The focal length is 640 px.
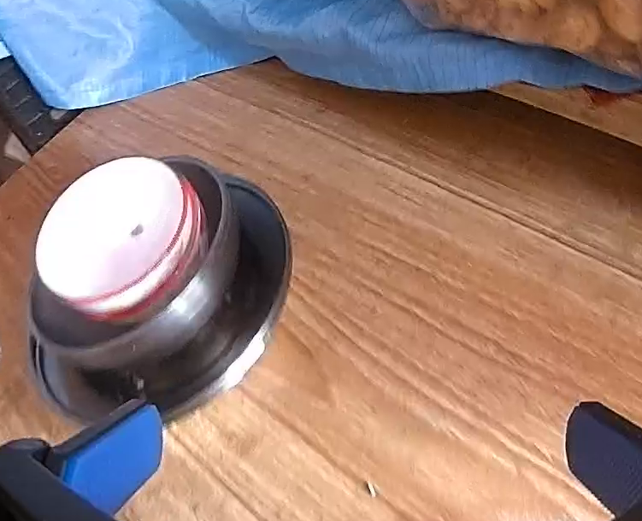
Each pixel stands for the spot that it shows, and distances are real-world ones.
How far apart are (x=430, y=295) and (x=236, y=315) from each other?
0.096 meters

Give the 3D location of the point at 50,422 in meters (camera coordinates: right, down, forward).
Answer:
(-0.158, 0.093, 0.335)

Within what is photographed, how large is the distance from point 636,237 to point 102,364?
273 mm

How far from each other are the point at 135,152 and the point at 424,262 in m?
0.257

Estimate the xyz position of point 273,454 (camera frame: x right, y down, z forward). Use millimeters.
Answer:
(-23, 91, 285)

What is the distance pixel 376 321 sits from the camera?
0.312 meters

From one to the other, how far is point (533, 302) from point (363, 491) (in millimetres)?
119

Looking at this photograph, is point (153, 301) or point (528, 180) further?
point (528, 180)

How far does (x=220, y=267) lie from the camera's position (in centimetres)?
29.6

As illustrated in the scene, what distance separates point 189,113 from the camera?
1.564 ft

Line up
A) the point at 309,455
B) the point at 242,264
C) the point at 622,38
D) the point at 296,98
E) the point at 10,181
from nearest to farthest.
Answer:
1. the point at 622,38
2. the point at 309,455
3. the point at 242,264
4. the point at 296,98
5. the point at 10,181

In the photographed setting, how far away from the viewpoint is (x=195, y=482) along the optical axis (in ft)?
0.942

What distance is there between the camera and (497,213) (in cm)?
32.8

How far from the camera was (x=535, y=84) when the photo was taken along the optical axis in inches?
11.01

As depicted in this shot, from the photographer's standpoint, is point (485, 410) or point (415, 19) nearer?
point (485, 410)

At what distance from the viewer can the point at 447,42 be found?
1.017ft

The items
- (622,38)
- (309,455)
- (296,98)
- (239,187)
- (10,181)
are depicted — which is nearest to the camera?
(622,38)

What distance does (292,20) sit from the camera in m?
0.382

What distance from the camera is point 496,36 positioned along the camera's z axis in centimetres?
28.8

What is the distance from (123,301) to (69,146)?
10.86 inches

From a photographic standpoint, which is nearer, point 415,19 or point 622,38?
point 622,38

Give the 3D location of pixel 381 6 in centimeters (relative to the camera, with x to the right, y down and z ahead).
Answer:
(3.4, -14.8, 34.5)

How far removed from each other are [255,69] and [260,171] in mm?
122
